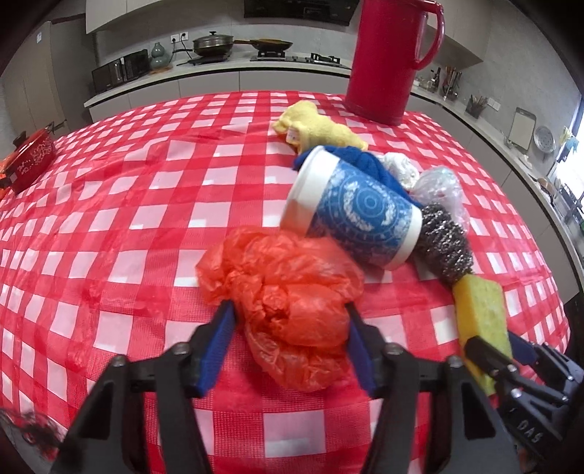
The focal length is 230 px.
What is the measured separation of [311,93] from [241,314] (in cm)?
52.4

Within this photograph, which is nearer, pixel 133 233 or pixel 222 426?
pixel 222 426

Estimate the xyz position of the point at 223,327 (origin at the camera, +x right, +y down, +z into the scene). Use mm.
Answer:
(-28, 36, 94)

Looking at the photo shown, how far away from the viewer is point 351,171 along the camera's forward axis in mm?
133

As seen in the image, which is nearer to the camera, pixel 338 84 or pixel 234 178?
pixel 234 178

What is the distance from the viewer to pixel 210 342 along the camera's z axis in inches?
3.15

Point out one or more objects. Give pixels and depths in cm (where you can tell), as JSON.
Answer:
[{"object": "red-checked tablecloth", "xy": [128, 219], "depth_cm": 17.6}, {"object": "steel scourer", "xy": [444, 244], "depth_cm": 14.0}, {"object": "tall red jug", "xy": [387, 58]}, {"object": "sponge", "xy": [482, 314]}, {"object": "blue cloth", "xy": [365, 160], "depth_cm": 17.0}, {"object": "red box", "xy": [31, 157]}]

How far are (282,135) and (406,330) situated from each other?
25.8 centimetres

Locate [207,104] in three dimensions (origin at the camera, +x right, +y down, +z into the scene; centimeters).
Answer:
(-15.9, -29.6, 36.6)

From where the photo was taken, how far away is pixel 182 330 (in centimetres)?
12.6

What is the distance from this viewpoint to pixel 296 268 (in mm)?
103

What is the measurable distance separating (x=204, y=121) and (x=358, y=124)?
25.9cm

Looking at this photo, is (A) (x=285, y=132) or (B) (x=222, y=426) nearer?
(B) (x=222, y=426)

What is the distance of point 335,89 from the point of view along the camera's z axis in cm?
127.1

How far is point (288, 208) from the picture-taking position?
0.127 meters

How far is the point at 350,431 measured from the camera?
94mm

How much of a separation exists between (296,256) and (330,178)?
0.053 meters

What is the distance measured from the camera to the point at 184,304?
5.37 inches
